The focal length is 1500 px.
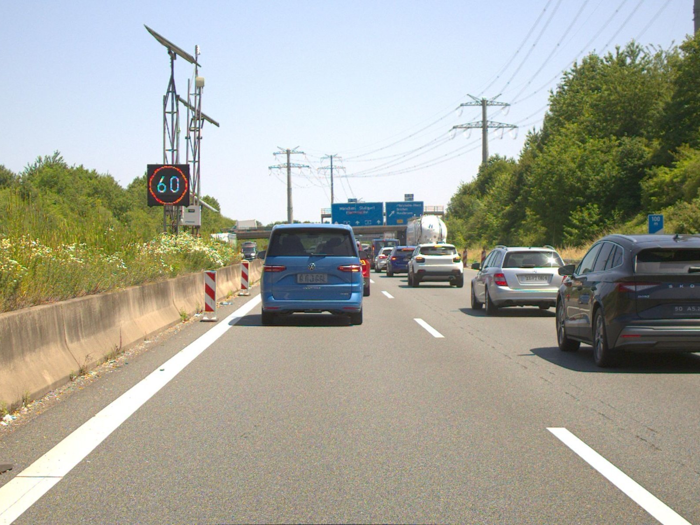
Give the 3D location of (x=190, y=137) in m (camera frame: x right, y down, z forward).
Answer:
(-4.25, -3.32, 39.95)

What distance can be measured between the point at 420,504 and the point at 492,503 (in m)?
0.44

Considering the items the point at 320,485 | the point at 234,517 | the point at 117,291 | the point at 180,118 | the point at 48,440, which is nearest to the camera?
the point at 234,517

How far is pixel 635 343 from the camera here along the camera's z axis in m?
17.3

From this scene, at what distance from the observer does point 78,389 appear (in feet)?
49.8

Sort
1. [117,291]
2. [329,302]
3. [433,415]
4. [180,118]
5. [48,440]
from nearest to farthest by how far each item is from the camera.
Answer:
1. [48,440]
2. [433,415]
3. [117,291]
4. [329,302]
5. [180,118]

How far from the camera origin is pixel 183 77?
132 feet

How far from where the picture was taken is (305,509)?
8.48 metres

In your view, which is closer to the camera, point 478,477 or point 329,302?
point 478,477

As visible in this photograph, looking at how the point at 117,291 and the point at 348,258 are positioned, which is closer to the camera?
the point at 117,291

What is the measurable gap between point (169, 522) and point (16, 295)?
8.55 meters

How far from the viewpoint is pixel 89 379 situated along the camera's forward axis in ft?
53.2

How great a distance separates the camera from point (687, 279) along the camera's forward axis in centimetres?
1701

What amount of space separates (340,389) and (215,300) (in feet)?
61.6

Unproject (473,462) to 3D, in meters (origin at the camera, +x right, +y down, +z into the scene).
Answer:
(0.85, 1.37, 10.33)

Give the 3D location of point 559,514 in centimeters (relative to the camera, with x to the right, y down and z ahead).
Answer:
(117, 140, 841)

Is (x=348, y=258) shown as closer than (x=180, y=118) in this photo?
Yes

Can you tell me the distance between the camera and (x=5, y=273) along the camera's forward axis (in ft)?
47.2

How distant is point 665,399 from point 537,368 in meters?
3.49

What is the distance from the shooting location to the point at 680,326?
16.9 meters

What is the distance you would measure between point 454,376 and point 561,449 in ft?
19.5

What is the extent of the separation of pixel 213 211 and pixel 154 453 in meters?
34.2

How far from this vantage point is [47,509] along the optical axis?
847cm
